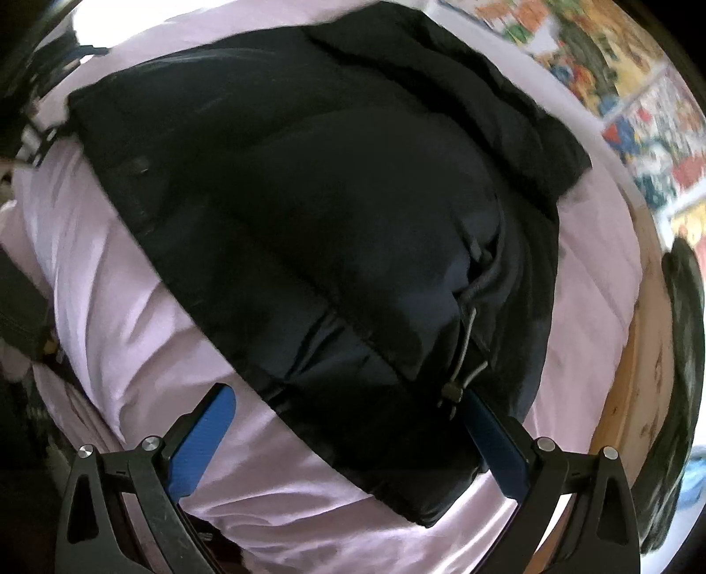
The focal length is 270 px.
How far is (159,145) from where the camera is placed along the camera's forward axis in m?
0.10

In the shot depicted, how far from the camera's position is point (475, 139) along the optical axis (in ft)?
0.83

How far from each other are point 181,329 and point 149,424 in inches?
2.17

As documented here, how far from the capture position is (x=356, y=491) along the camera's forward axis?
102 mm

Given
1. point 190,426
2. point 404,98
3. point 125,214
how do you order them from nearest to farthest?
point 190,426, point 125,214, point 404,98

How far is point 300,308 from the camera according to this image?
0.10m

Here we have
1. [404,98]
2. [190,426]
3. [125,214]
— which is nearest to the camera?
[190,426]

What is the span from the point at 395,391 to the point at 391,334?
0.080ft

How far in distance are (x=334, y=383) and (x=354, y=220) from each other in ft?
0.21

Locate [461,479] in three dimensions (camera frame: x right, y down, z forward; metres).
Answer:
(0.047, 0.071, 0.089)

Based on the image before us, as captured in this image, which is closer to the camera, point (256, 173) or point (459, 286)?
point (256, 173)

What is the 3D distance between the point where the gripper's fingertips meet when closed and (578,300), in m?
0.27

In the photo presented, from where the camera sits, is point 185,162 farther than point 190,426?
Yes

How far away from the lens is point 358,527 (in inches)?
3.81

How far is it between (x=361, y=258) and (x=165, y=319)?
0.341 ft

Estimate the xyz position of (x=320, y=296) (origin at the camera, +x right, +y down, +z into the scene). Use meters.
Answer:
(-0.011, -0.004, 0.101)

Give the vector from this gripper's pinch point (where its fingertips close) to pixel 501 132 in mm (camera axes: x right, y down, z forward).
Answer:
(187, -253, 113)

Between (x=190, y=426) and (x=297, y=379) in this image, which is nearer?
(x=190, y=426)

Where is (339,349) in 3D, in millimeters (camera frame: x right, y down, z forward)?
(-4, 15, 100)

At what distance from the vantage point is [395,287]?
0.10m

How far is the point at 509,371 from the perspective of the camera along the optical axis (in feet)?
0.39

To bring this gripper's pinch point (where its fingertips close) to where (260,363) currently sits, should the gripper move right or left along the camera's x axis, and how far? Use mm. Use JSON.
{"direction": "left", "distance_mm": 34}

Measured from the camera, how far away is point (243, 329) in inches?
3.72

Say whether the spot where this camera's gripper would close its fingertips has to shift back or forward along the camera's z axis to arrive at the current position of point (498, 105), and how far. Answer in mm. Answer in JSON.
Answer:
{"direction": "forward", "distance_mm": 109}

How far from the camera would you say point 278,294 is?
0.10 metres

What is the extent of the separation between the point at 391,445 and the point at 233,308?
0.08 meters

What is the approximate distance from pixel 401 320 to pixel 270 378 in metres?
0.06
